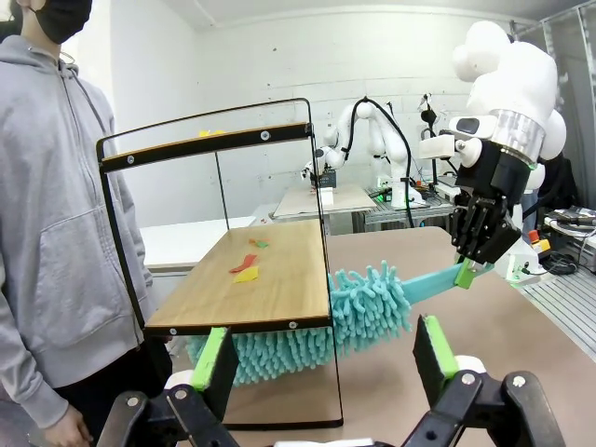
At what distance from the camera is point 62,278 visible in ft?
1.428

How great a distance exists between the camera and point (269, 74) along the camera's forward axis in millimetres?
3290

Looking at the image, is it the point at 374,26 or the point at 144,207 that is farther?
the point at 374,26

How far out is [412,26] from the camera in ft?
10.207

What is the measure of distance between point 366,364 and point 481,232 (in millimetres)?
251

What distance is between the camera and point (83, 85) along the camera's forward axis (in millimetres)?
535

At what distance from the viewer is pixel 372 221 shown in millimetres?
2118

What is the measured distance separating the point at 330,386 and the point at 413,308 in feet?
0.838

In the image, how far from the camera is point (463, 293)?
62.7cm

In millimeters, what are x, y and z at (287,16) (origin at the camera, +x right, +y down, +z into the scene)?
(-118, -2264, 3112)

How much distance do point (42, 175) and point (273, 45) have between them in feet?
11.027

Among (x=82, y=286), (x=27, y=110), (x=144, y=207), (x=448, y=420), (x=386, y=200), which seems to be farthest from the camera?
(x=386, y=200)

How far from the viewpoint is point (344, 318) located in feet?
1.222

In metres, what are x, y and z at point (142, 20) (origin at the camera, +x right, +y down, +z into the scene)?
(-1.151, -1.539, 1.983)

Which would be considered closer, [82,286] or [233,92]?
[82,286]

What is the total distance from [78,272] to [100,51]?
1762mm

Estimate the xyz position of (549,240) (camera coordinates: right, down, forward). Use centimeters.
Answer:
(99.0, 4.7, 107.3)

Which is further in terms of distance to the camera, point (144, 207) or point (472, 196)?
point (144, 207)

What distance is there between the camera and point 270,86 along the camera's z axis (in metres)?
3.323

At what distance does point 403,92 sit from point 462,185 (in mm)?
3382

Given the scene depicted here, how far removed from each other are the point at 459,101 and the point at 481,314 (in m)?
3.528

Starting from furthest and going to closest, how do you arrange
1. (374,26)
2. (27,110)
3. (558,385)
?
(374,26) > (27,110) > (558,385)

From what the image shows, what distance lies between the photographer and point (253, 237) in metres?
0.620
